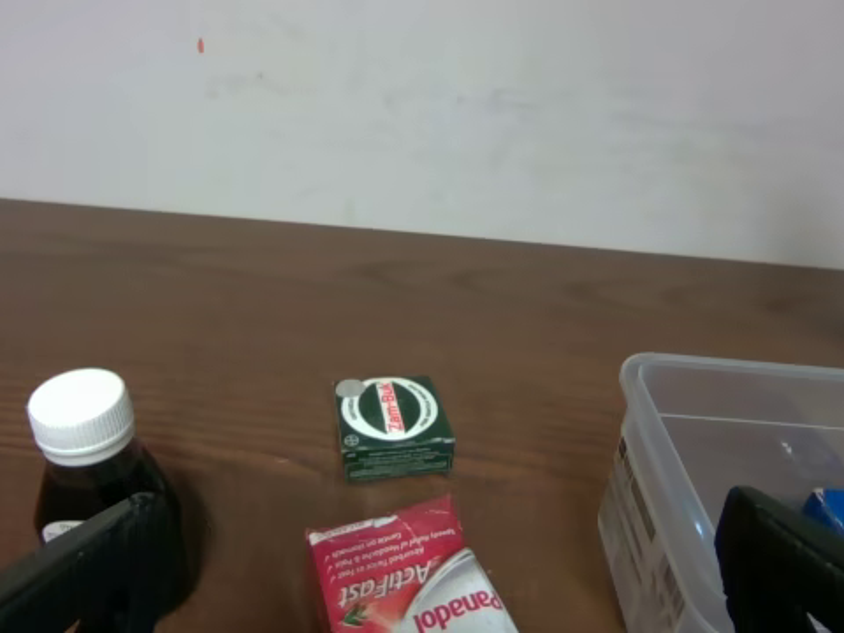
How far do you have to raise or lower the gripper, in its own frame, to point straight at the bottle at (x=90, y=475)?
6.3 centimeters down
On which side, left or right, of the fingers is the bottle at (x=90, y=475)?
left
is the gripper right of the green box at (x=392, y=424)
yes
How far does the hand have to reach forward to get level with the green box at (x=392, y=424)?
19.2 centimeters
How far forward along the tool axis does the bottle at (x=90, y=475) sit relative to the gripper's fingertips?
8.1 centimeters
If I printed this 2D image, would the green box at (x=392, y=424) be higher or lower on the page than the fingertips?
higher
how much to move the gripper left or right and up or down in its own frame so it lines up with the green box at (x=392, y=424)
2.2 centimeters to the left / 12.4 centimeters down
